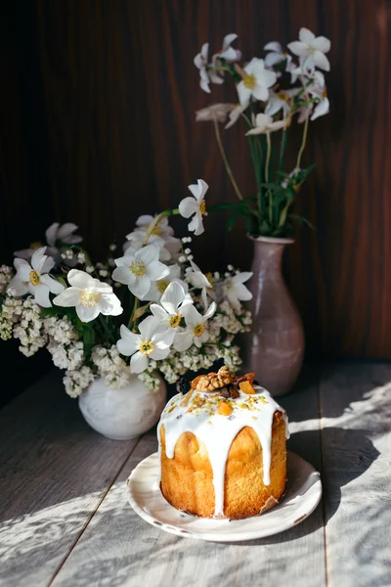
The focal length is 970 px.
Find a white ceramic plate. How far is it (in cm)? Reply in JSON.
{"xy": [226, 529], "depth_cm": 72.6}
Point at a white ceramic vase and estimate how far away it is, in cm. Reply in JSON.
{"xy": [122, 408], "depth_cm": 85.7}
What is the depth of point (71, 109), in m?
1.053
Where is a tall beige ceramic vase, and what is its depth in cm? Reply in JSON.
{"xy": [273, 321], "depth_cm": 95.7}
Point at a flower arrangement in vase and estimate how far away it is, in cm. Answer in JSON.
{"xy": [274, 183], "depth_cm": 97.3}
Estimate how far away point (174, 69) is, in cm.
103.1
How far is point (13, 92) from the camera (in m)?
0.985
